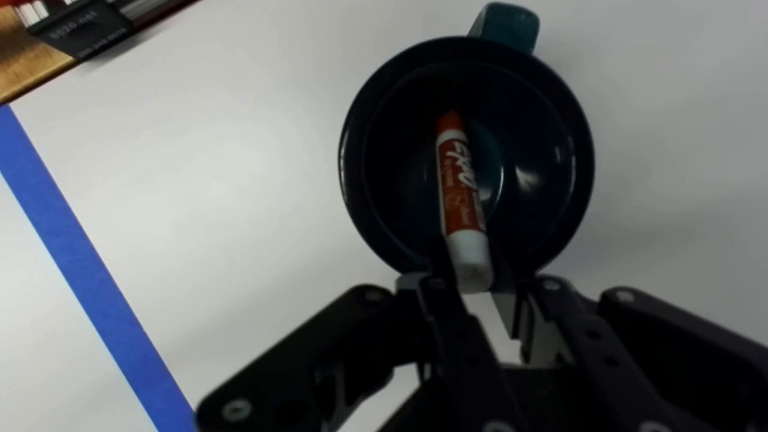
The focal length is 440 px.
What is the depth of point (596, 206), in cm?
27.1
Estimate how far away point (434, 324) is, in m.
0.101
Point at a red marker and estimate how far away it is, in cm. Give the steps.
Position in the image: (456, 180)
Edges: (440, 206), (479, 199)
Size in pixels = √((479 − 440)² + (206 − 199)²) = 40 px
Real size ≈ 1.5 cm
Depth = focal length × real size ÷ size in pixels = 440 × 1.5 ÷ 40 = 16.5 cm
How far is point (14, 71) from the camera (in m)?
0.249
